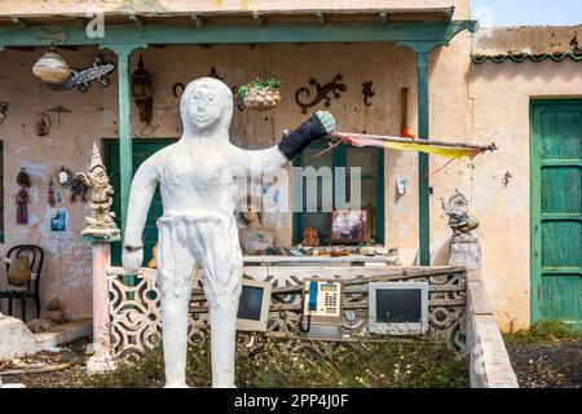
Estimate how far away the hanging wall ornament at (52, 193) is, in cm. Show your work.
Edge pixels: (52, 180), (51, 207)
True size ≈ 33.5 cm
Size in the image = √((52 − 51)² + (207 − 180)²) = 27 px
Focal length ≈ 820 px
Depth = focal length × true size / size in the image = 820 × 33.5 / 27 = 1017.4 cm
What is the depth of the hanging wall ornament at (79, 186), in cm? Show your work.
Edge pixels: (82, 173), (81, 201)
True size ≈ 34.8 cm
Size in the image = √((82 − 81)² + (201 − 173)²) = 28 px
Depth = focal length × true size / size in the image = 820 × 34.8 / 28 = 1019.1 cm
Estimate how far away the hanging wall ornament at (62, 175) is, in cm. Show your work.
Edge pixels: (62, 165), (62, 187)
True size ≈ 27.4 cm
Size in the image = 187 − 165 = 22 px
Depth = focal length × true size / size in the image = 820 × 27.4 / 22 = 1021.3 cm
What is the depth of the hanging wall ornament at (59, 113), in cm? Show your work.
Edge pixels: (49, 108), (60, 127)
True size ≈ 26.7 cm
Size in the image = √((60 − 49)² + (127 − 108)²) = 22 px
Depth = focal length × true size / size in the image = 820 × 26.7 / 22 = 995.2 cm
